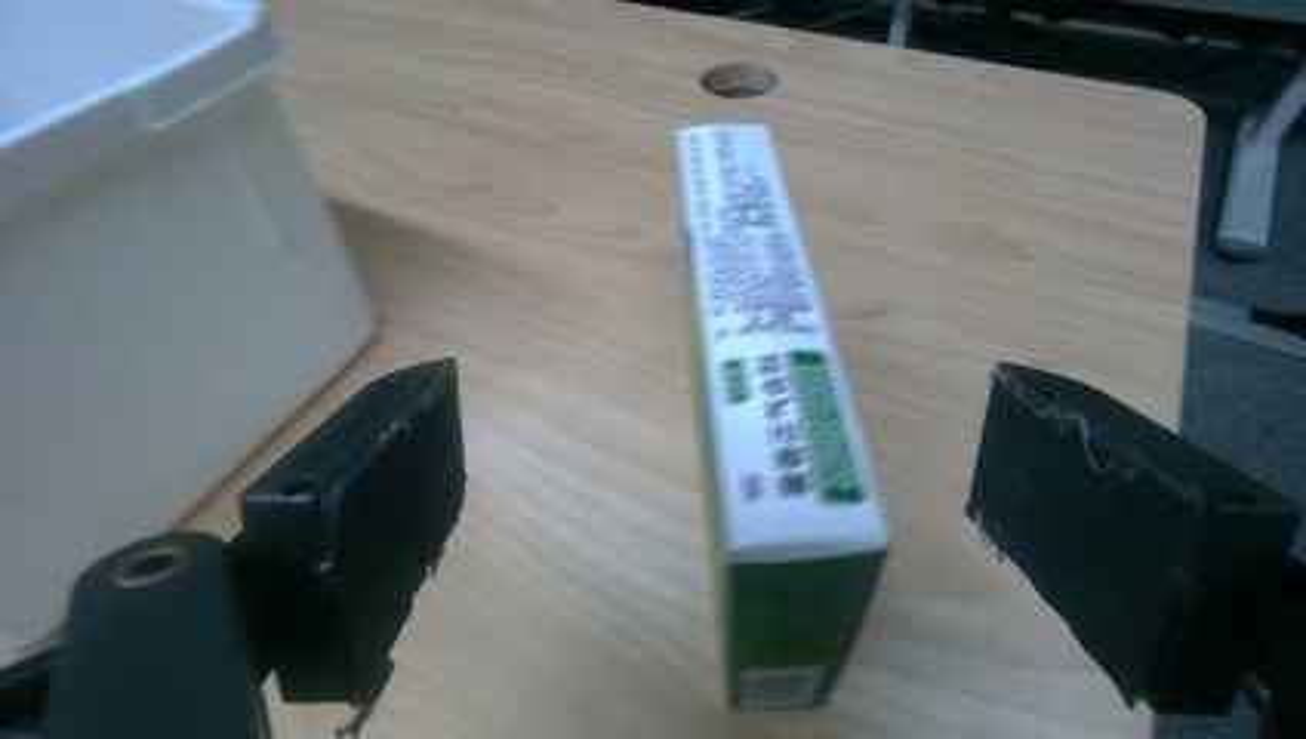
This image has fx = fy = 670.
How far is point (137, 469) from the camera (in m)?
0.203
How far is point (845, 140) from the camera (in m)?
0.369
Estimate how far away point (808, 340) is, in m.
0.144
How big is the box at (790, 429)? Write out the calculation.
Physical size ≈ 16.0 cm
Edge pixels: (762, 127), (816, 700)
Size in pixels = √((816 - 762)² + (700 - 127)²) = 576 px
